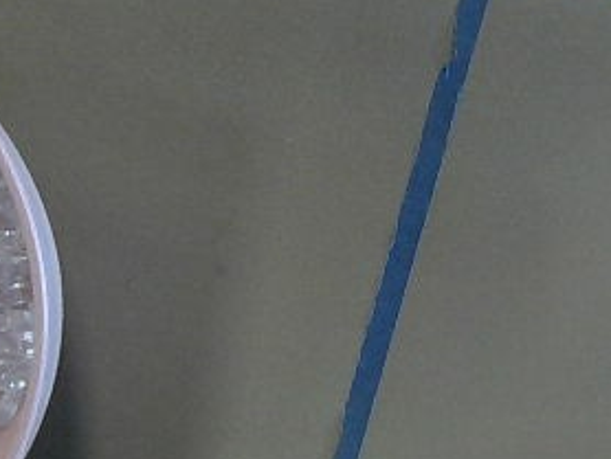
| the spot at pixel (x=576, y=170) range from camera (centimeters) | 36.8 |
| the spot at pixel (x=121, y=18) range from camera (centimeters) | 38.2 |
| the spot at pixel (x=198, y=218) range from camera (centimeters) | 38.0 |
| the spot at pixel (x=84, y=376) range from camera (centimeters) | 38.4 |
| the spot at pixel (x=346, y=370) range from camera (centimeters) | 37.5 |
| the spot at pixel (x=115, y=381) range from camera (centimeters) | 38.3 |
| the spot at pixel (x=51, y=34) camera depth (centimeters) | 38.5 |
